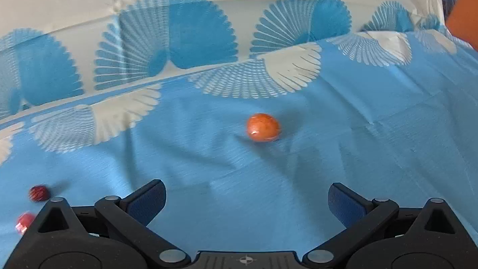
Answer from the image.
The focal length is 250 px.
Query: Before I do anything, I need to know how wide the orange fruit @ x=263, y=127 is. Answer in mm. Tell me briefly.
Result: In reality, the orange fruit @ x=263, y=127 is 40 mm wide.
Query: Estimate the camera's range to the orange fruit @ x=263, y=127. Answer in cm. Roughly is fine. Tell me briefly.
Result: The distance between the lens and the orange fruit @ x=263, y=127 is 29 cm.
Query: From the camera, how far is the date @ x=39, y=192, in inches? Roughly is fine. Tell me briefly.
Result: The estimated depth of the date @ x=39, y=192 from the camera is 9 in.
